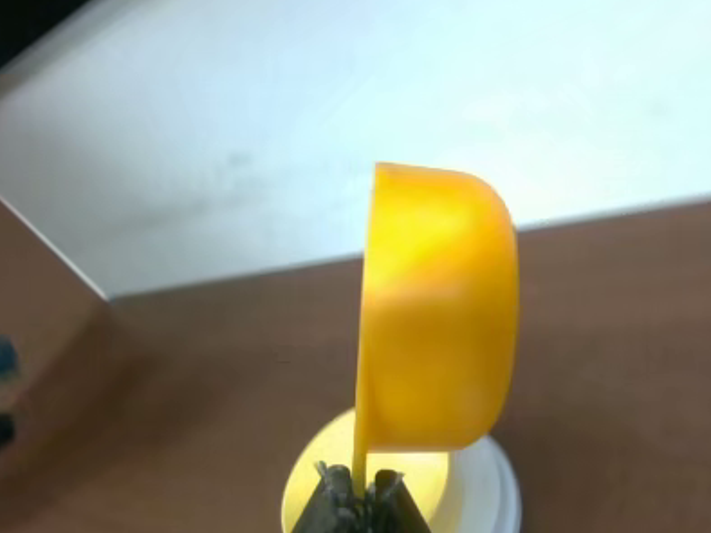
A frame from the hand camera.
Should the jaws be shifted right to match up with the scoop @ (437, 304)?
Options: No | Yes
Yes
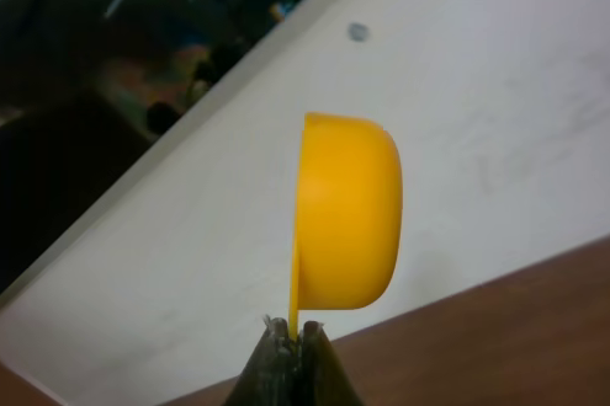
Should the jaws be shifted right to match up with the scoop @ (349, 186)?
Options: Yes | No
Yes
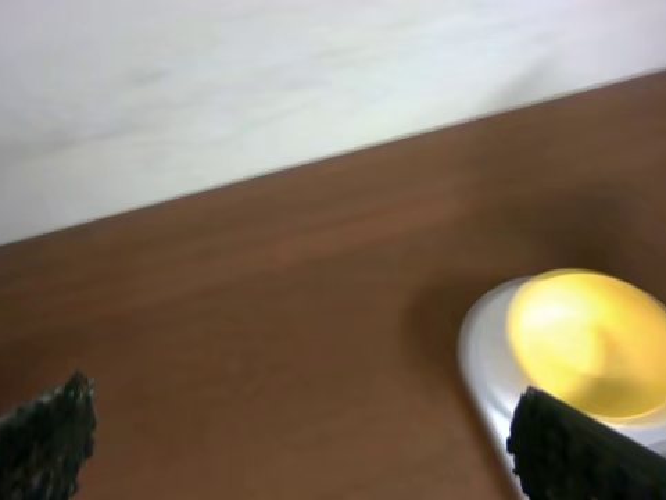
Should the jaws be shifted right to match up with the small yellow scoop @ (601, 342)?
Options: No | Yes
Yes
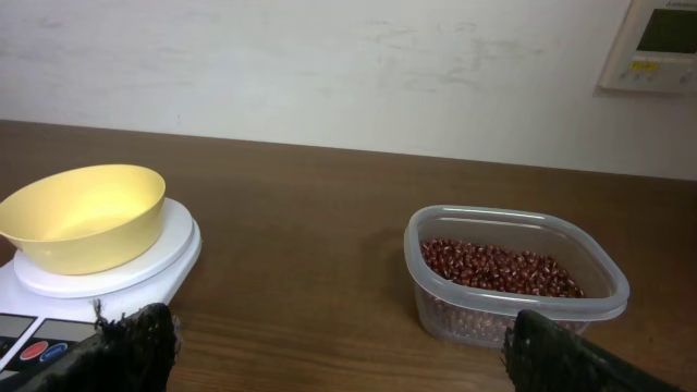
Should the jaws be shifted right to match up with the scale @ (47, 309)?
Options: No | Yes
No
